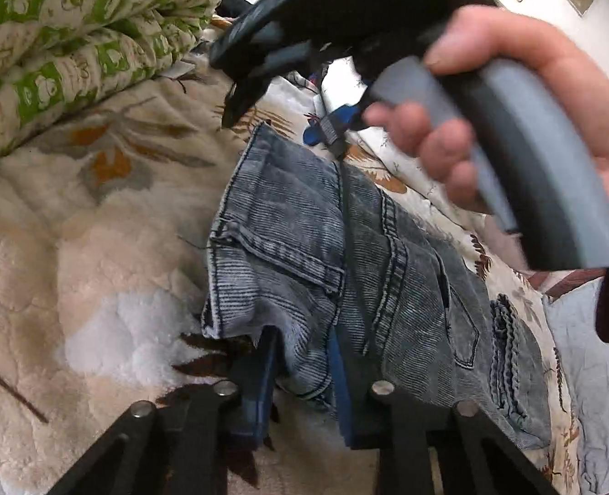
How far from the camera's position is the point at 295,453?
3.97 inches

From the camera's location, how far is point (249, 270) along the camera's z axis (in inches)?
4.19

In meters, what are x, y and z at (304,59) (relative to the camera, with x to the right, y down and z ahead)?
(0.000, -0.092, 0.114)

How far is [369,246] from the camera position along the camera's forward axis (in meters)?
0.144

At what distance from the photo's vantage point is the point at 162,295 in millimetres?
104

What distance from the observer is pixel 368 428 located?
0.062 meters

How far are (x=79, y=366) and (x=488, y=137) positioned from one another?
16.8cm

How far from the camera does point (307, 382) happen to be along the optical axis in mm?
106

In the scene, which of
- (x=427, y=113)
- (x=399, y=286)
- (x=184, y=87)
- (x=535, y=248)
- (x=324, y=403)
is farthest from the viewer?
(x=184, y=87)

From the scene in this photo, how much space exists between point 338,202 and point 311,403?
0.113 meters

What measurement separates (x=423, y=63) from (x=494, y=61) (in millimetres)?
30

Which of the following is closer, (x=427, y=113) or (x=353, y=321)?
(x=427, y=113)

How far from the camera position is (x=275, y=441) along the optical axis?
0.329 ft

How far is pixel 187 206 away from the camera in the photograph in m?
0.161

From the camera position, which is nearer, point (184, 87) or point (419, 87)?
point (419, 87)

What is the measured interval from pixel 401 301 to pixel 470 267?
0.324 meters

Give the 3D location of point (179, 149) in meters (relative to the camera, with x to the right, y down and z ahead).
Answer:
(-0.095, -0.077, 0.192)
